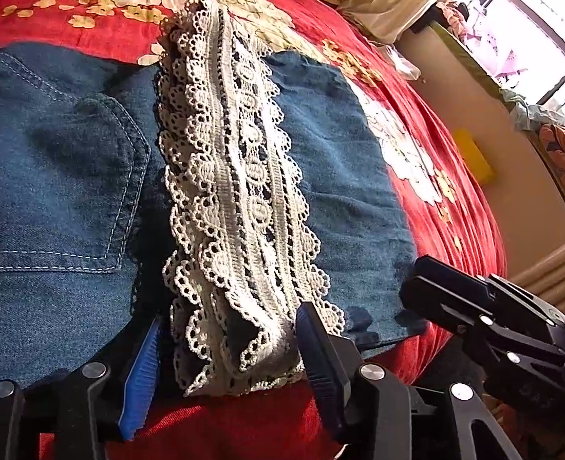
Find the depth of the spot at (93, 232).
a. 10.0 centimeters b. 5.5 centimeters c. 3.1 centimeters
a.
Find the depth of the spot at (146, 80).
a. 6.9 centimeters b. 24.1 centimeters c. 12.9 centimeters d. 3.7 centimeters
c.
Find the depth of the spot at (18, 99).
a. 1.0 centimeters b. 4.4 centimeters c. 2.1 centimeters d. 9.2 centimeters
d.
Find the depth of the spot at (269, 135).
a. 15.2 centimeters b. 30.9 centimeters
a.
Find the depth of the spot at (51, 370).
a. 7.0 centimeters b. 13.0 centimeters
a.
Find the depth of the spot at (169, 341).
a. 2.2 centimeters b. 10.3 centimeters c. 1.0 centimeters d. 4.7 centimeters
b.
